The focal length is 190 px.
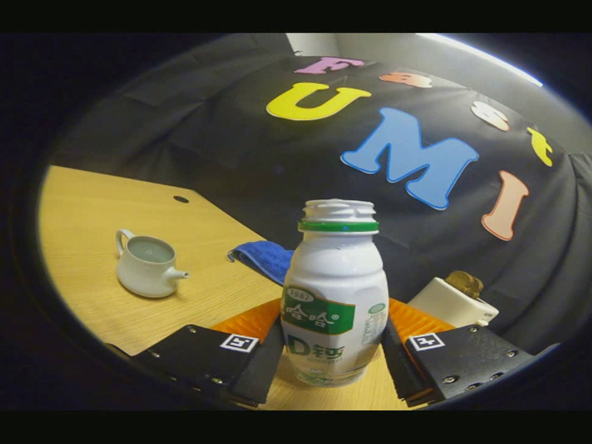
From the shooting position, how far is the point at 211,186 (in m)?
0.65

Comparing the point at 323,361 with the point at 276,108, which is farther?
the point at 276,108

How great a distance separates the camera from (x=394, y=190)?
46.3cm

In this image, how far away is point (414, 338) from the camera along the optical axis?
2.25 inches

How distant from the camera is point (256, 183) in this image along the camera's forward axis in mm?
582

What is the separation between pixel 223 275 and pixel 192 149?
0.63 metres

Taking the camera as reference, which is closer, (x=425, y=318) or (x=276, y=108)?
(x=425, y=318)

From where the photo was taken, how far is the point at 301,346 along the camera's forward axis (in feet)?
0.28

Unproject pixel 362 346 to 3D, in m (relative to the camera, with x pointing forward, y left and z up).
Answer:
(0.078, -0.036, -0.081)

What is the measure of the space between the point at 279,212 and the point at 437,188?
491 millimetres

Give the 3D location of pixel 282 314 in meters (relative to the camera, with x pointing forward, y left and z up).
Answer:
(0.095, 0.009, -0.060)

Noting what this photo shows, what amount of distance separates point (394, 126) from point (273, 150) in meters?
0.40

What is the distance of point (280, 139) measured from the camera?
0.56 metres

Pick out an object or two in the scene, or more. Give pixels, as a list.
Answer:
- table [84, 215]
- teapot [145, 263]
- water bottle [335, 296]

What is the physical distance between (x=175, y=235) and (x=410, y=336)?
38.5 centimetres

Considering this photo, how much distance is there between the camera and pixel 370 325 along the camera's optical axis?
7.8 cm

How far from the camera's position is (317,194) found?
526 millimetres

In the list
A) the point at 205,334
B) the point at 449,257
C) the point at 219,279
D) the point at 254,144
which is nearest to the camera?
the point at 205,334
